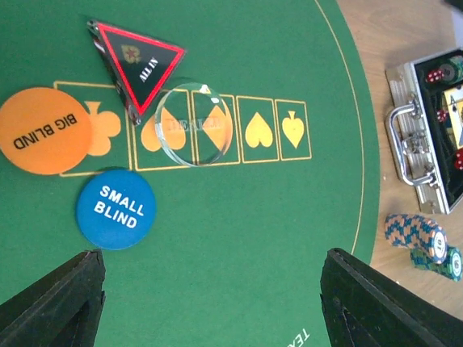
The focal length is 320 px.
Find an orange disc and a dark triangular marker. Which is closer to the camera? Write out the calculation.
Orange disc: pixel (42, 124), depth ≈ 17.3 cm
Dark triangular marker: pixel (141, 62), depth ≈ 20.3 cm
Compare the depths: 17.3 < 20.3
Closer to the camera: orange disc
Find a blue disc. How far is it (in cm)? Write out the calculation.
Location: (115, 210)
Edge pixels: (115, 169), (115, 249)
Apparent size = 249 - 169 = 80 px
Real size ≈ 4.8 cm
Depth = focal length · real size / apparent size = 320 · 4.8 / 80 = 19.2 cm
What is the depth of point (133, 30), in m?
0.214
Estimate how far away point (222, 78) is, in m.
0.254
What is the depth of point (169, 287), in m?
0.209
